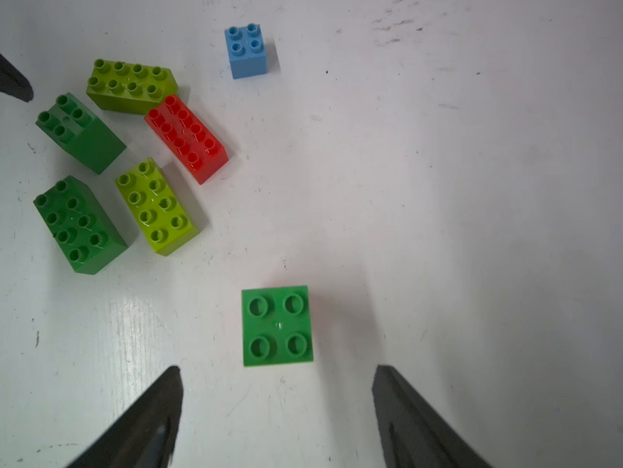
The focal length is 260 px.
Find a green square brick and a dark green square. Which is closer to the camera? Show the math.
Green square brick: at (277, 326), depth ~ 12.1 cm
Dark green square: at (79, 131), depth ~ 18.8 cm
Comparison: 12.1 < 18.8
Closer to the camera: green square brick
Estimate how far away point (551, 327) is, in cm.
19.8
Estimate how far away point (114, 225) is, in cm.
21.2
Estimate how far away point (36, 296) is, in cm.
19.8
